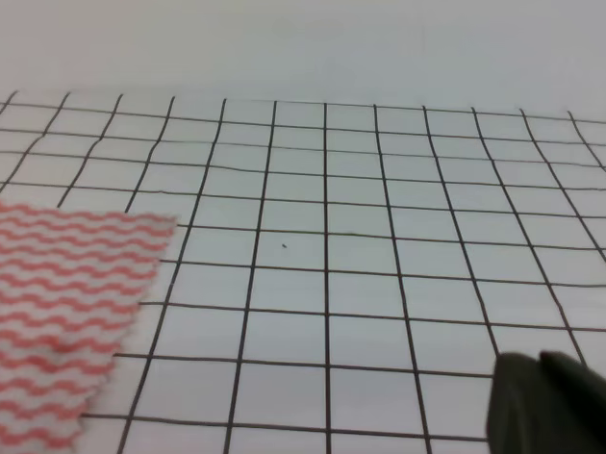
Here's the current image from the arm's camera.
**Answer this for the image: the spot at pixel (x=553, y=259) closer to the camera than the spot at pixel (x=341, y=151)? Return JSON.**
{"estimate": true}

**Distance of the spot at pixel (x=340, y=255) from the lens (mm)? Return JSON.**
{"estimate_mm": 397}

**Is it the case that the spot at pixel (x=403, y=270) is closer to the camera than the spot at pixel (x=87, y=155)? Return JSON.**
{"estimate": true}

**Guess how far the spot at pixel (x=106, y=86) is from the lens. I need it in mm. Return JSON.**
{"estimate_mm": 555}

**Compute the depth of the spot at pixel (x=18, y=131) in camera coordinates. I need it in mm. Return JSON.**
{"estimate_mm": 486}

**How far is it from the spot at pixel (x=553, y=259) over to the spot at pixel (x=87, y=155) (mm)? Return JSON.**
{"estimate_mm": 359}

